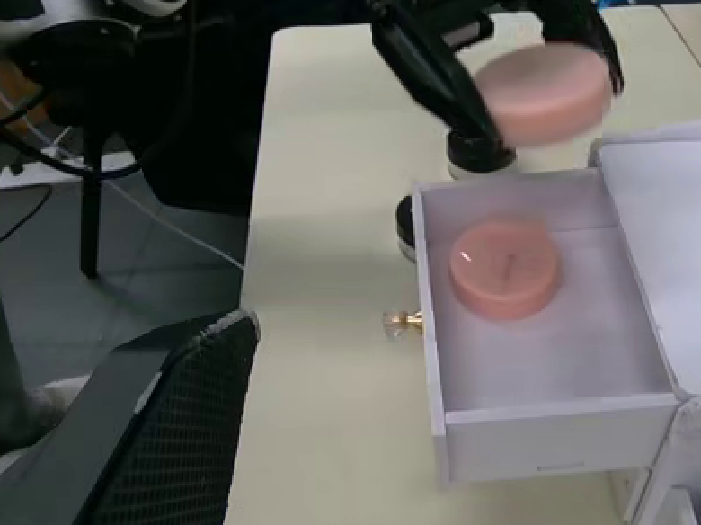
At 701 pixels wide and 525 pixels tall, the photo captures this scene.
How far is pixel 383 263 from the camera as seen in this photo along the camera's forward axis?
18.51 inches

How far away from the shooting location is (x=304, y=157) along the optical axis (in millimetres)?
559

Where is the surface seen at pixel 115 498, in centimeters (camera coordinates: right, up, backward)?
(-2.0, -2.1, -6.3)

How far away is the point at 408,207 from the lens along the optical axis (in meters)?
0.468

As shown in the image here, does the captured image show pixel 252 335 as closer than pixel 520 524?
Yes

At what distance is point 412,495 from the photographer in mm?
354

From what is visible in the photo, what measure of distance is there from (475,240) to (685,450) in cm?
14.1

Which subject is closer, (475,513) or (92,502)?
(92,502)

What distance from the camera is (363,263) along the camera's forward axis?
0.472 m

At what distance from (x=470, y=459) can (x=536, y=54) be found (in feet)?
0.526

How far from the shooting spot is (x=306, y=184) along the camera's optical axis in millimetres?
535

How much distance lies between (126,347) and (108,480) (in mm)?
20

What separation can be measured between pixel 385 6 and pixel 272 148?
0.973 feet

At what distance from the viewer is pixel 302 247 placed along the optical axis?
1.603 ft

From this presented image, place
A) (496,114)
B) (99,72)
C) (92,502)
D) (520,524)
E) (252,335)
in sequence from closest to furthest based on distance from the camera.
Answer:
(92,502)
(252,335)
(496,114)
(520,524)
(99,72)

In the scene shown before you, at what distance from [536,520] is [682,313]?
13.3cm

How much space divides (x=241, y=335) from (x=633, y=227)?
0.819ft

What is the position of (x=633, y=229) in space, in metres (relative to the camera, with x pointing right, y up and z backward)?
(0.127, 0.015, -0.305)

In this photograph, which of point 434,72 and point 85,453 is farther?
point 434,72

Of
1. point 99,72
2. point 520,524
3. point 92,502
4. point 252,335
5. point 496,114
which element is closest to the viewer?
point 92,502

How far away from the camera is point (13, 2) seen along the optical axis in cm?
36.8

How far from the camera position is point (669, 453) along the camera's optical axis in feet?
0.857

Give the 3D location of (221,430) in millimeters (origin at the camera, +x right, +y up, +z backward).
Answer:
(-15, -21, -88)
